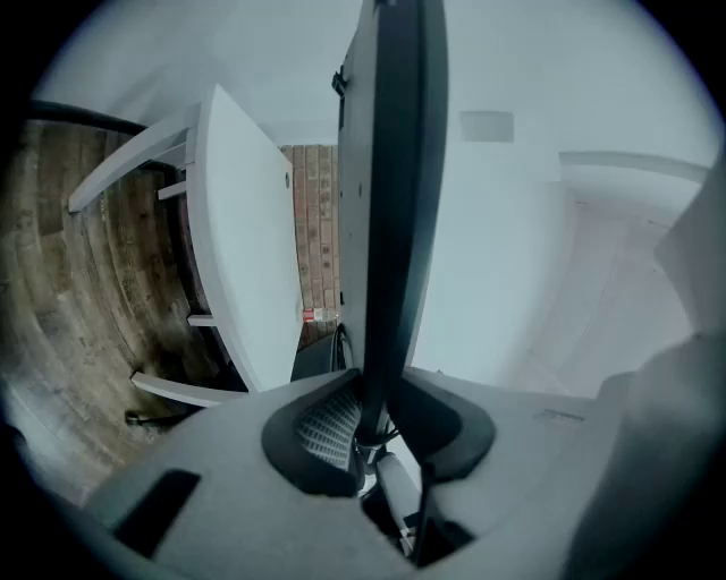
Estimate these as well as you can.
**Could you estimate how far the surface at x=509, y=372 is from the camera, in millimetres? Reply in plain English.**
The distance from the camera to the surface at x=509, y=372 is 1632 mm.

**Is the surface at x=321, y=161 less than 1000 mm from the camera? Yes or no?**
yes

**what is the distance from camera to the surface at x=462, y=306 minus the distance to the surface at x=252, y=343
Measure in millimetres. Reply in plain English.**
The extra depth of the surface at x=462, y=306 over the surface at x=252, y=343 is 654 mm.

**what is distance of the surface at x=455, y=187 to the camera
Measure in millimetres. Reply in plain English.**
The picture puts the surface at x=455, y=187 at a depth of 707 mm.

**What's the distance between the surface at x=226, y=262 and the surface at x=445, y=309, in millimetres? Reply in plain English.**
The distance of the surface at x=226, y=262 from the surface at x=445, y=309 is about 1062 mm.

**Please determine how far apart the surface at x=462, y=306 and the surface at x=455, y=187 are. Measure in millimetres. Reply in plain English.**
The direct distance between the surface at x=462, y=306 and the surface at x=455, y=187 works out to 701 mm.

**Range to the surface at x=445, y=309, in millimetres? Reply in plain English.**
The picture puts the surface at x=445, y=309 at a depth of 997 mm.

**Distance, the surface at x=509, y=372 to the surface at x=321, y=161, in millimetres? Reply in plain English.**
The estimated distance from the surface at x=321, y=161 to the surface at x=509, y=372 is 2763 mm.

